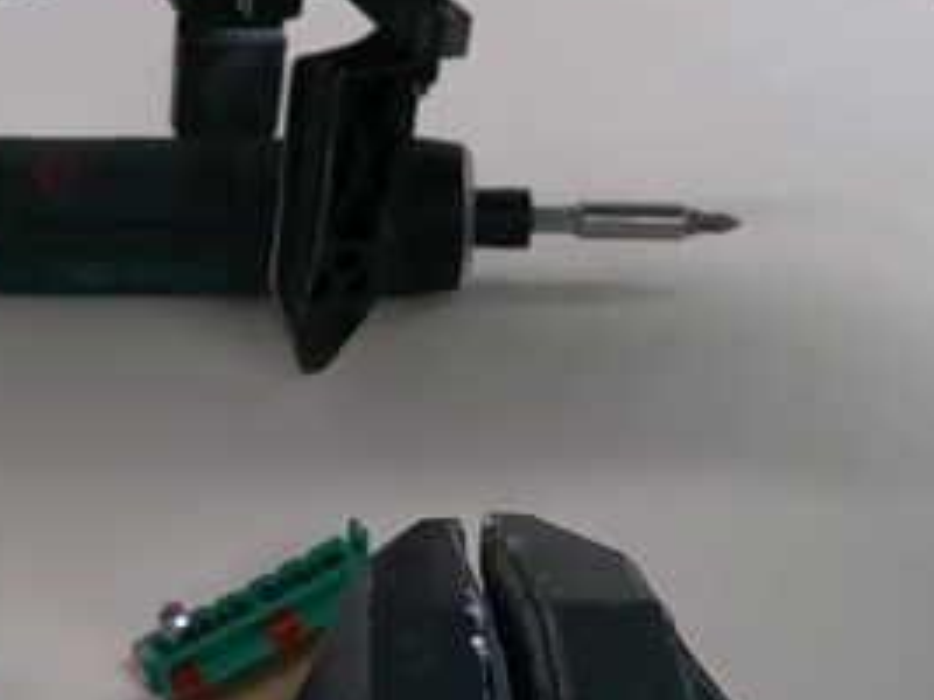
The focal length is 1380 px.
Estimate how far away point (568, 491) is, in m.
0.30
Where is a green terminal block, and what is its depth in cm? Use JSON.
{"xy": [204, 649], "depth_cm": 25.4}
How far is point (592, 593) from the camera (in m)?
0.08
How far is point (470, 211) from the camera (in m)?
0.34
